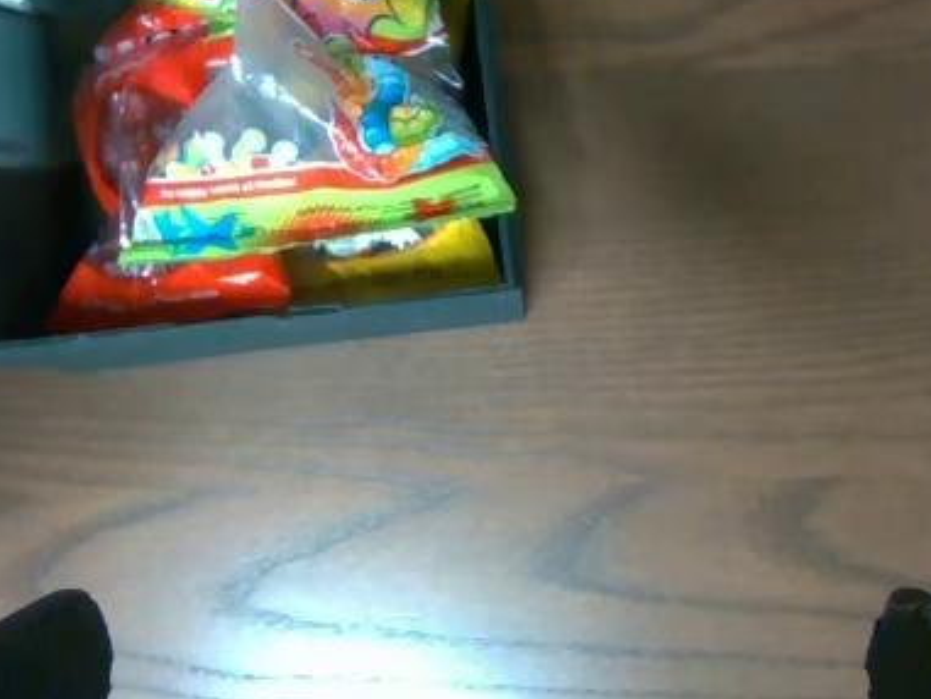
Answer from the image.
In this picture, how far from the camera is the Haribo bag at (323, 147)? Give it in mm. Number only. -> 254
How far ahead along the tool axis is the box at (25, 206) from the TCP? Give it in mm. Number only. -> 240
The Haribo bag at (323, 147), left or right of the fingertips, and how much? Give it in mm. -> 52 left
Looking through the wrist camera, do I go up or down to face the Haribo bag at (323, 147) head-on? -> up
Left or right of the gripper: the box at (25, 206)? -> left
